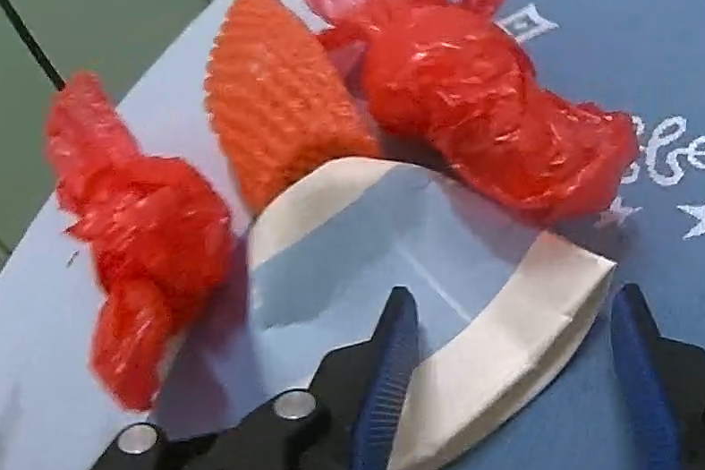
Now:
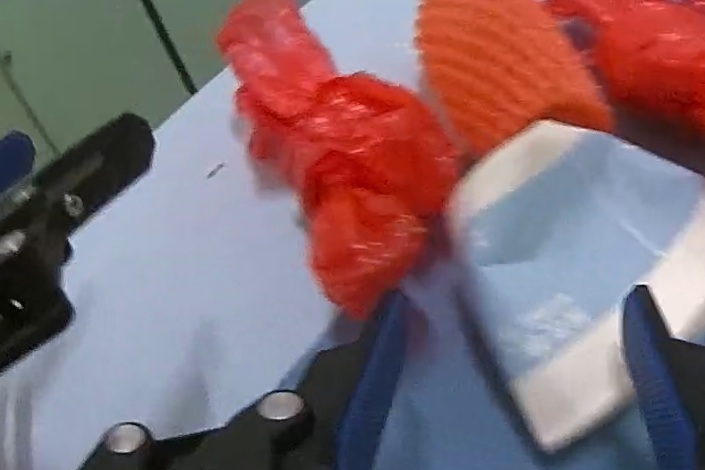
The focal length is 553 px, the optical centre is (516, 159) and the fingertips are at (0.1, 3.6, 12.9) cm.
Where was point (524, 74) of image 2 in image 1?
[288, 120]
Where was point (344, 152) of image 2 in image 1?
[108, 247]
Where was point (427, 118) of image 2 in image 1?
[197, 188]
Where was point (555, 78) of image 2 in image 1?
[317, 118]
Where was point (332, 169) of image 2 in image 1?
[110, 263]
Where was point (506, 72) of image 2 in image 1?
[273, 120]
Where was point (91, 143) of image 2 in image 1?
out of view
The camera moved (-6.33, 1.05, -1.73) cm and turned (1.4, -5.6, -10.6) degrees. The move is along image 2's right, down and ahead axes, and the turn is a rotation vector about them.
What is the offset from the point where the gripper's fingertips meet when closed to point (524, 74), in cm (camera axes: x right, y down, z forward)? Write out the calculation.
Same point in image 1: (288, 120)
Lens distortion: too large to triangulate
Depth by eye ≈ 18.9 cm
Right of the camera = (x - centre x) × depth / focal length = (524 - 516) × 18.9 / 553 = 0.3 cm
Down from the camera = (y - centre y) × depth / focal length = (74 - 159) × 18.9 / 553 = -2.9 cm
From the fingertips = (right, down, depth) - fingertips = (0.3, -2.9, 18.9) - (0.1, 3.6, 12.9) = (0.2, -6.5, 6.0) cm
Would closing now pinch that exact spot? no
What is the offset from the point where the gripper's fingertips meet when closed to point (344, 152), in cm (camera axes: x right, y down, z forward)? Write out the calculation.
Same point in image 1: (108, 247)
Lens distortion: too large to triangulate
Depth by eye ≈ 16.7 cm
Right of the camera ≈ -5.4 cm
Down from the camera ≈ -0.2 cm
From the fingertips = (right, down, depth) - fingertips = (-5.4, -0.2, 16.7) - (0.1, 3.6, 12.9) = (-5.5, -3.8, 3.8) cm
Would closing now pinch that exact spot? no
